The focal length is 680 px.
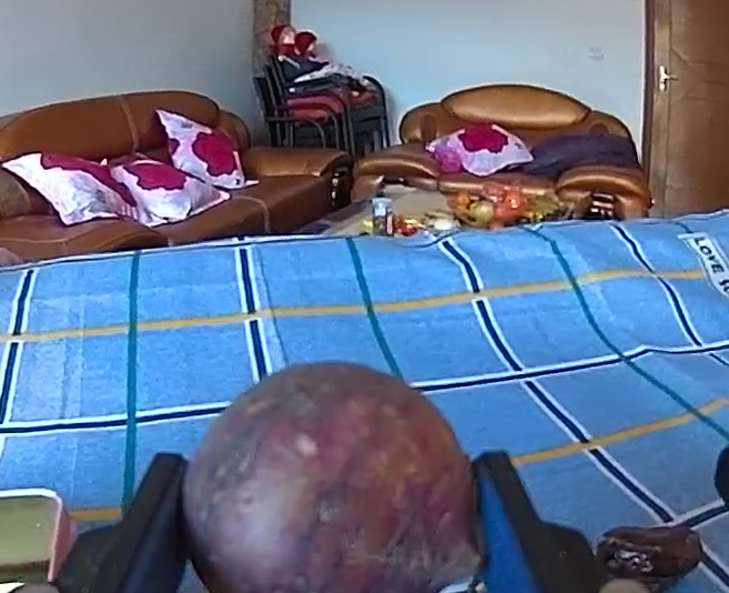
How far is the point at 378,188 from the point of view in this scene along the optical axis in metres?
3.458

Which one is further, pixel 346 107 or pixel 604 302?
pixel 346 107

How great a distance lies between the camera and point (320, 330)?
0.432m

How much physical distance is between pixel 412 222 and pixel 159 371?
174.4 cm

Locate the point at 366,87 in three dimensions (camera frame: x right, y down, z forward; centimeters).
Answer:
(2.2, -132.8, 417.4)

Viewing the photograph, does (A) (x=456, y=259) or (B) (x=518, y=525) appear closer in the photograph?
(B) (x=518, y=525)

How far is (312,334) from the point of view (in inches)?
16.88

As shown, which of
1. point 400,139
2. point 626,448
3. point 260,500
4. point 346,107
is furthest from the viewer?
point 400,139

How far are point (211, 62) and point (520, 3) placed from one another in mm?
2005

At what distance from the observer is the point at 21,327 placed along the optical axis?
1.318 ft

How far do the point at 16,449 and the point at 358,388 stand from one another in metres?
0.294

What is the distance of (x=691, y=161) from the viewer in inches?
157.33

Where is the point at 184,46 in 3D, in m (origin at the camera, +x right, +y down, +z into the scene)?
(-1.051, -1.483, 3.722)

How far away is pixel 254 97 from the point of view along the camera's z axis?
4418mm

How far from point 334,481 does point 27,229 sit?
2.272 meters

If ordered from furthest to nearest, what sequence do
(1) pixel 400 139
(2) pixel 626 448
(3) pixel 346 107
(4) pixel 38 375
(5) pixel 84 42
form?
(1) pixel 400 139, (3) pixel 346 107, (5) pixel 84 42, (4) pixel 38 375, (2) pixel 626 448

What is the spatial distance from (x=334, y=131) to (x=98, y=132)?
5.272 feet

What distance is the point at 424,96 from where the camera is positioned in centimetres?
433.8

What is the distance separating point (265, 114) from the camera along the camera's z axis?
4.187 meters

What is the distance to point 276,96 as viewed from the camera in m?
4.076

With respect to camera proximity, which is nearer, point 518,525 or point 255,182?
point 518,525

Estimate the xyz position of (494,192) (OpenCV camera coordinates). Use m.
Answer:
(0.461, -0.366, 2.356)

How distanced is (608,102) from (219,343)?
4.168 meters
